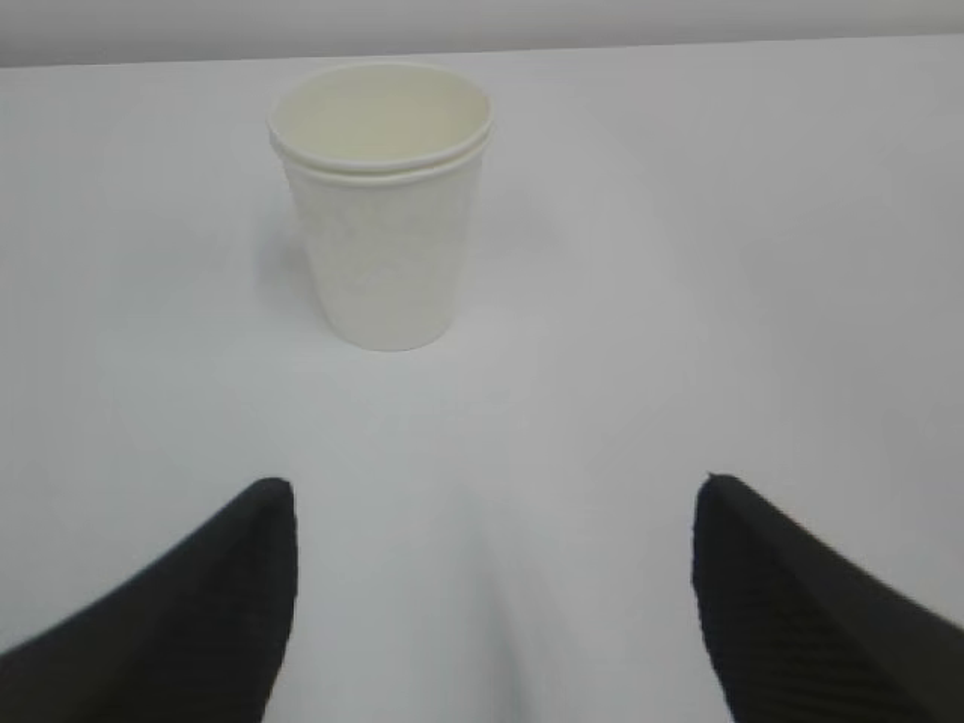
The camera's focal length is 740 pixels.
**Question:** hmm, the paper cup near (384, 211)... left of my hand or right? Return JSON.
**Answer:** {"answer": "left"}

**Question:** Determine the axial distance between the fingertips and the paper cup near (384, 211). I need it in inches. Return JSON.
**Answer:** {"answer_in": 4.9}

